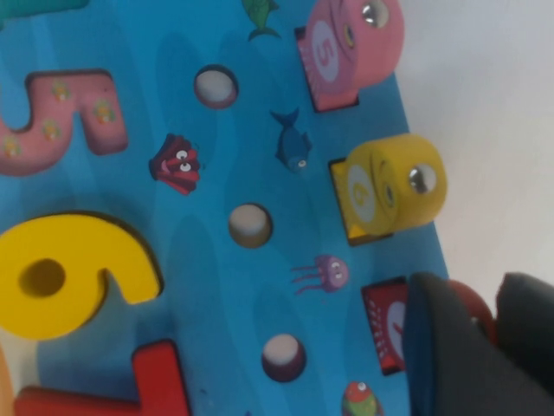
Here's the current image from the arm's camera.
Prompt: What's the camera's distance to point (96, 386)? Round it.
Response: 5 inches

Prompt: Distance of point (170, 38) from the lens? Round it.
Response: 6 inches

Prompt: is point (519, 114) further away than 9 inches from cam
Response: no

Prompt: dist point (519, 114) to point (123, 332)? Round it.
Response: 6 inches

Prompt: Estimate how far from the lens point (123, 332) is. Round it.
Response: 5 inches

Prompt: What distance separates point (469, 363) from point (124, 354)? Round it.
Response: 3 inches

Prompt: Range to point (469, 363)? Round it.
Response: 3 inches

